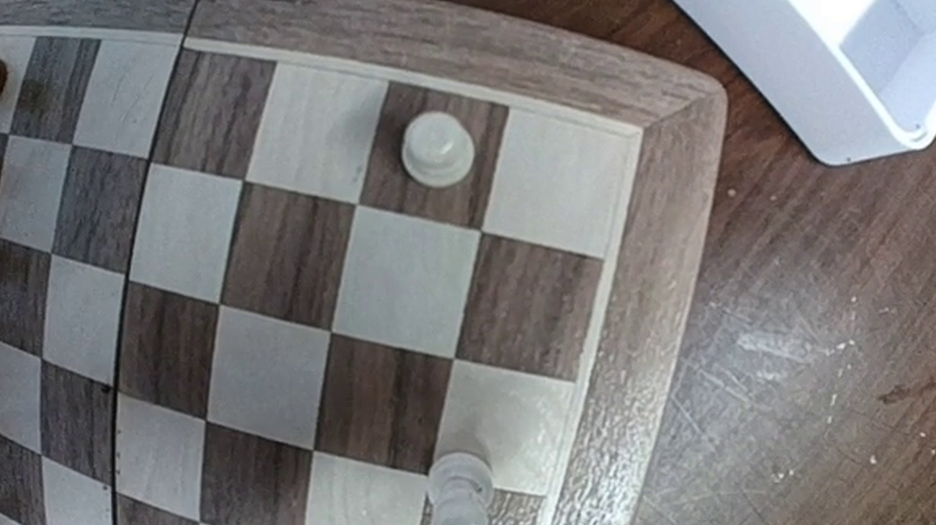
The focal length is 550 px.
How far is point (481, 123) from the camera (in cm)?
12.6
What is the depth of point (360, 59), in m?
0.123
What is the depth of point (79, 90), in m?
0.115
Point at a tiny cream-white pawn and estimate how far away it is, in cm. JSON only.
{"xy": [437, 143], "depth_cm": 11.9}
